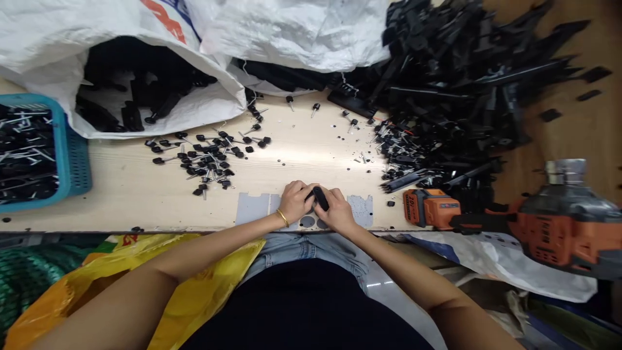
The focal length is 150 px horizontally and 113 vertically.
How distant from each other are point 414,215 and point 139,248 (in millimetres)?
595

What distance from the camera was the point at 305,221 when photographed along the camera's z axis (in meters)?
0.36

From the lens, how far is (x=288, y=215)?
301 mm

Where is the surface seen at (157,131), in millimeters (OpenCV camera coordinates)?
(-312, -123, 313)

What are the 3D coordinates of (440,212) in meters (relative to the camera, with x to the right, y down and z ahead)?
(0.270, 0.094, 0.313)

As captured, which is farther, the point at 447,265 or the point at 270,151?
the point at 447,265

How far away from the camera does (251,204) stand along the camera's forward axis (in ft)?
1.13

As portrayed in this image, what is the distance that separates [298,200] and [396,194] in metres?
0.26

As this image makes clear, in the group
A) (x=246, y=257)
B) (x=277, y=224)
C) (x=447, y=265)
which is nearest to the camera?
(x=277, y=224)

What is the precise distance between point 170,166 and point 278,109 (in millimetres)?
295

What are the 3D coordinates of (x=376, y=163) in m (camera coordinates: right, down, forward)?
(0.170, -0.045, 0.389)

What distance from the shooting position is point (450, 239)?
0.54m

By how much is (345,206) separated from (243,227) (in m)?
0.20

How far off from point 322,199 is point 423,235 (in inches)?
23.64

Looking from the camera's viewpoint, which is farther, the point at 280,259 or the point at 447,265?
the point at 447,265

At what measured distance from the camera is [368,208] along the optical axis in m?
0.37

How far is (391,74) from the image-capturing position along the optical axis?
0.32 metres

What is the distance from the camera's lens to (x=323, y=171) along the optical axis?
372 millimetres

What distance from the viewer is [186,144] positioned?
1.105 ft

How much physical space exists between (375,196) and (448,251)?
0.49m

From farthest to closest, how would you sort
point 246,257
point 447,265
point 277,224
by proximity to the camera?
point 447,265, point 246,257, point 277,224

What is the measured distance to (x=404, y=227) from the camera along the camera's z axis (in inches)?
15.08
